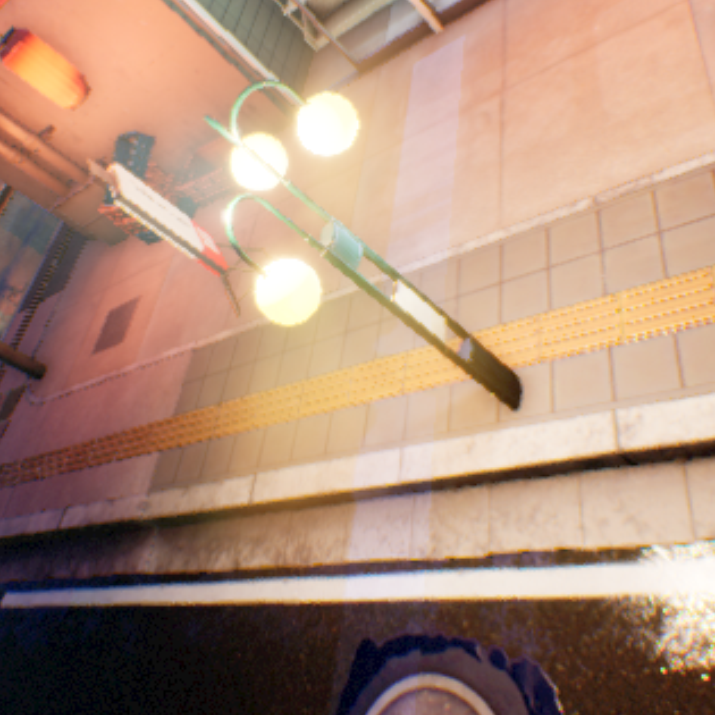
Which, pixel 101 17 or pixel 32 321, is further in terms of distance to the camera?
pixel 32 321

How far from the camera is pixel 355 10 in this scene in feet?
27.5

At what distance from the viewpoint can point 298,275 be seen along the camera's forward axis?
2.96 metres

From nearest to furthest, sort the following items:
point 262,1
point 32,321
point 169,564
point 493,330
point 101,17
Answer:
point 493,330 → point 169,564 → point 101,17 → point 262,1 → point 32,321

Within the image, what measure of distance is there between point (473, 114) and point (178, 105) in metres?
3.93

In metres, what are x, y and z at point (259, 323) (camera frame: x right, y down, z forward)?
(-0.91, -0.35, 6.61)

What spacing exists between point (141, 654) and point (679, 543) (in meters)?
4.07

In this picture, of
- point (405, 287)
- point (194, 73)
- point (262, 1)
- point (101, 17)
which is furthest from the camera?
point (262, 1)

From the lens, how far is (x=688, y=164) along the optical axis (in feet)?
14.2

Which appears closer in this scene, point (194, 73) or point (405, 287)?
point (405, 287)

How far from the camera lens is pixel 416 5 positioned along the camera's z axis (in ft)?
22.2

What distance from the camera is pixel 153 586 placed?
20.3 feet

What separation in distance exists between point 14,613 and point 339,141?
6.41 m

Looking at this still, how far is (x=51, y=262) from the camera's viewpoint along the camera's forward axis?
11791 mm

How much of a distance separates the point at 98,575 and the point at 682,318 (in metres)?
5.36

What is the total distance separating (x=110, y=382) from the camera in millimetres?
8047

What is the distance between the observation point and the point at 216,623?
551cm

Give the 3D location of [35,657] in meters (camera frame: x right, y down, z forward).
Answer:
(-2.90, 2.59, 6.83)

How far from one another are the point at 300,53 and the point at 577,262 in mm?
5586

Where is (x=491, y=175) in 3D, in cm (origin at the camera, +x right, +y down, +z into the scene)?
(101, -142, 546)

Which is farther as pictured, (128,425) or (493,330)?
(128,425)

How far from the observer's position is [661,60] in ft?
15.9

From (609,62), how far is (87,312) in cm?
719
